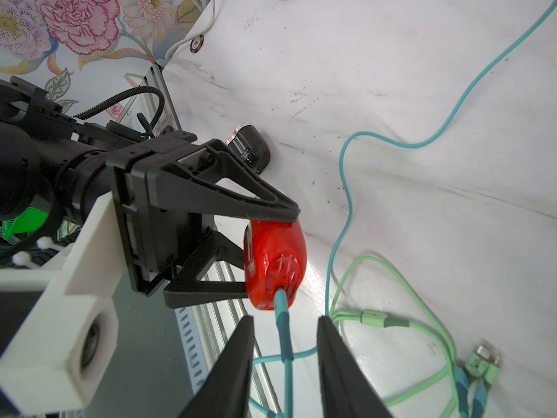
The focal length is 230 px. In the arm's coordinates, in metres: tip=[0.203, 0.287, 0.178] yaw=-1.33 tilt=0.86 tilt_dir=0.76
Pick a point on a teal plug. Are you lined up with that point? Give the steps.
Teal plug: pixel (281, 311)
Where the gripper would land if it went straight down: (370, 294)
Offset right in the image ≈ -0.015 m
Offset up in the image ≈ 0.004 m
Image right, in the arm's axes = (cos(yaw), sin(yaw)) = (cos(-1.33), sin(-1.33)) = (0.238, -0.971)
Image up, in the arm's axes = (-sin(yaw), cos(yaw)) = (0.971, 0.238)
Move = offset right · image right + offset up · image up = -0.015 · (0.238, -0.971) + 0.004 · (0.971, 0.238) = (0.000, 0.016) m
Target = tip + move = (0.203, 0.287) + (0.000, 0.016) = (0.203, 0.303) m
Length of the move = √(0.000² + 0.016²) = 0.016 m
Lined up (within 0.02 m)? 0.016 < 0.02, so yes
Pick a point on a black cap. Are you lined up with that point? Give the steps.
Black cap: pixel (251, 148)
Where the gripper would land if it went straight down: (370, 294)
Offset right in the image ≈ -0.134 m
Offset up in the image ≈ 0.167 m
Image right, in the arm's axes = (cos(yaw), sin(yaw)) = (cos(-1.33), sin(-1.33)) = (0.238, -0.971)
Image up, in the arm's axes = (-sin(yaw), cos(yaw)) = (0.971, 0.238)
Move = offset right · image right + offset up · image up = -0.134 · (0.238, -0.971) + 0.167 · (0.971, 0.238) = (0.130, 0.170) m
Target = tip + move = (0.203, 0.287) + (0.130, 0.170) = (0.333, 0.457) m
Length of the move = √(0.130² + 0.170²) = 0.214 m
Lined up (within 0.02 m)? 0.214 ≥ 0.02, so no
